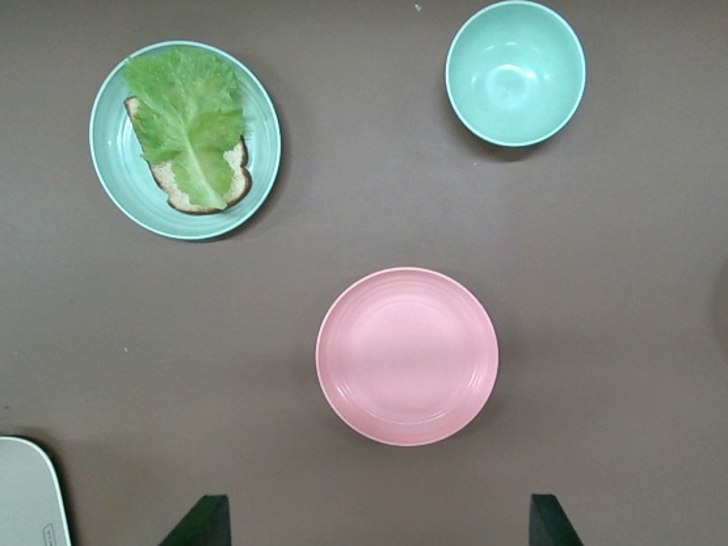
the pink plate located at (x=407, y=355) observed depth: 57 cm
